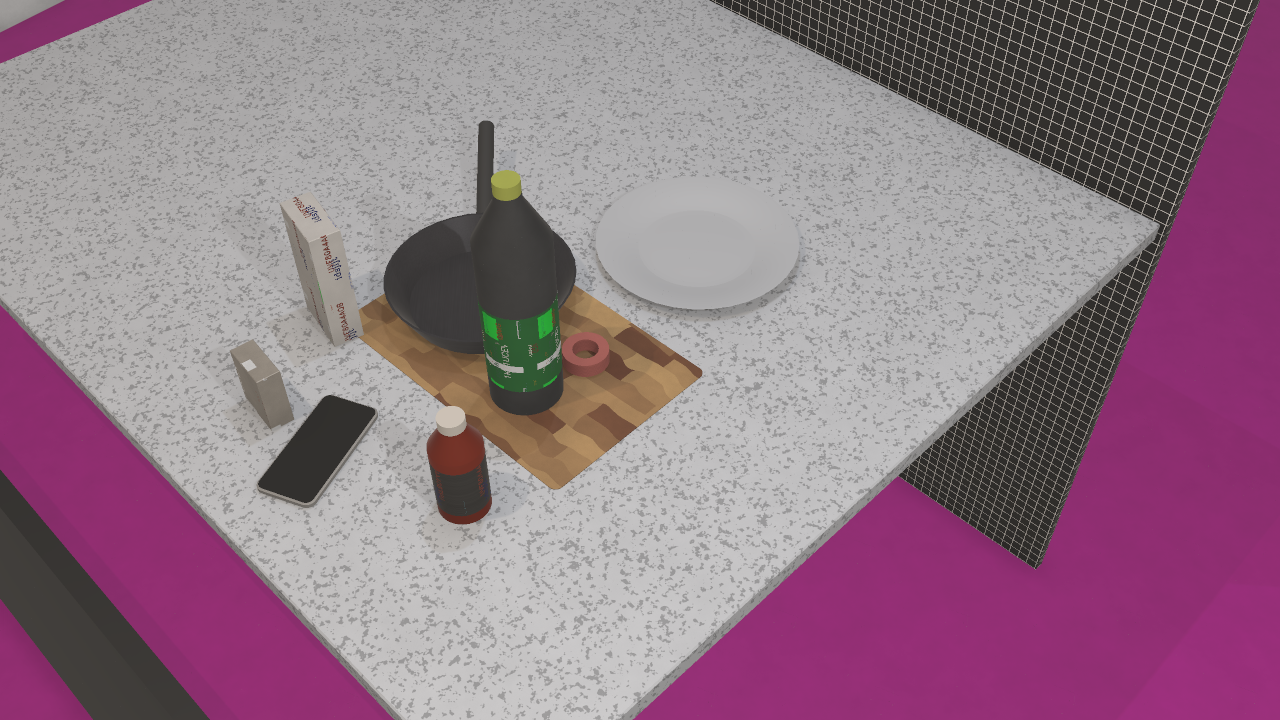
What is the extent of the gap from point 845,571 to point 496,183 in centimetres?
126.0

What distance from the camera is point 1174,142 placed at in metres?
1.628

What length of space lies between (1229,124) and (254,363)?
2712 millimetres

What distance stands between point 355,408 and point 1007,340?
793mm

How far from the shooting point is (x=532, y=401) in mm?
1457

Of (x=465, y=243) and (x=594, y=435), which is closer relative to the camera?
(x=594, y=435)

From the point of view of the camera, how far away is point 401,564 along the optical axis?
1.330 meters

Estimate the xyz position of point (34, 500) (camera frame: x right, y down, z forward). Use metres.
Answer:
(-1.149, 0.267, 2.399)

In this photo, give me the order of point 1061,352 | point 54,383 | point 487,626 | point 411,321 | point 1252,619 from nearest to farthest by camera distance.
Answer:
1. point 487,626
2. point 411,321
3. point 1061,352
4. point 1252,619
5. point 54,383

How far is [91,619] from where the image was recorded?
103.6 cm

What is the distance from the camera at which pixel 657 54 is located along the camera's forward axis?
2003 millimetres

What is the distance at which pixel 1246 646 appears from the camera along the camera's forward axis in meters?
2.169

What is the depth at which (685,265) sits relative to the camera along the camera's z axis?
1649 mm

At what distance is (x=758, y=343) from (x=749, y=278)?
0.359 ft

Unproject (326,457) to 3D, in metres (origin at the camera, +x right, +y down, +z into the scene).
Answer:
(-0.352, 0.110, 1.421)

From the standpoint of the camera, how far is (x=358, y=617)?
1285 millimetres

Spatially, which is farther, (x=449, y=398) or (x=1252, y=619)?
(x=1252, y=619)

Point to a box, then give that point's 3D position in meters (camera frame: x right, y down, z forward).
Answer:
[322,268], at (-0.368, -0.106, 1.464)

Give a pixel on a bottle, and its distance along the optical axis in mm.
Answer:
[517, 300], 1341 mm
